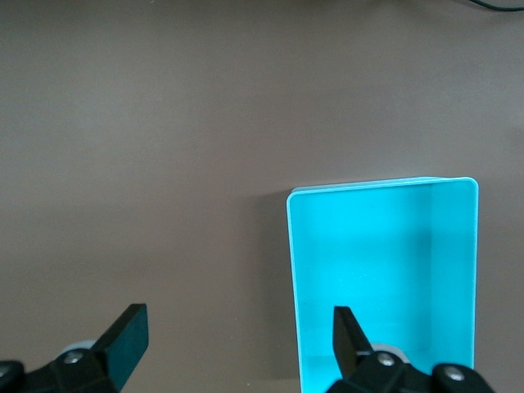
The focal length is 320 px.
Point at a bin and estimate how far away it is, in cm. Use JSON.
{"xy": [385, 261], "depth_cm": 51.3}
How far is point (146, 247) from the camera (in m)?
0.525
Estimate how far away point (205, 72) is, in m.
0.474
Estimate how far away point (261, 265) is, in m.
0.523
